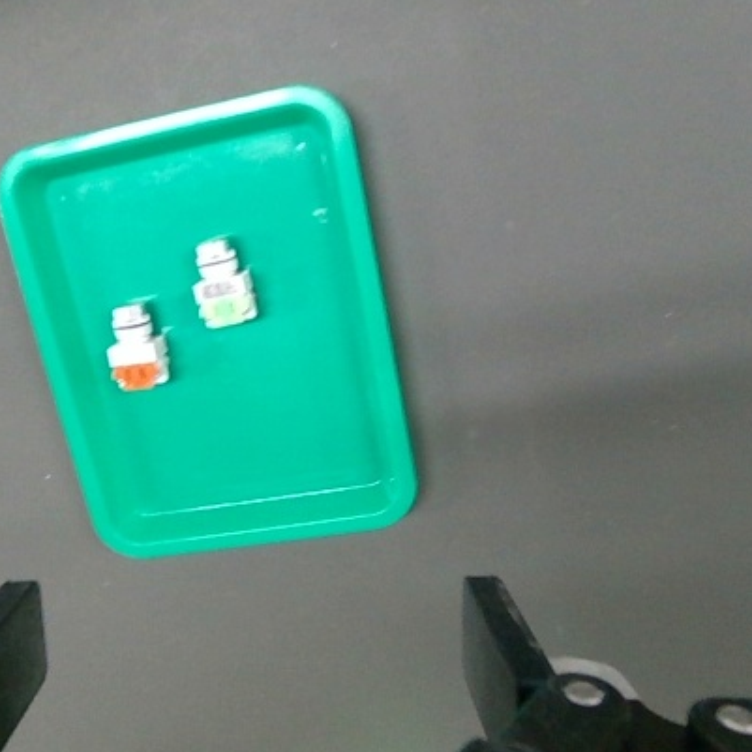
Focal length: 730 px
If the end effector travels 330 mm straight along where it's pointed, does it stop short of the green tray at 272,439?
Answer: yes
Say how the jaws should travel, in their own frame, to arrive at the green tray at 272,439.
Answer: 14 mm to the left; 44 mm down; 418 mm forward
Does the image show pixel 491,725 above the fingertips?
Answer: no
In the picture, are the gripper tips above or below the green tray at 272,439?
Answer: below
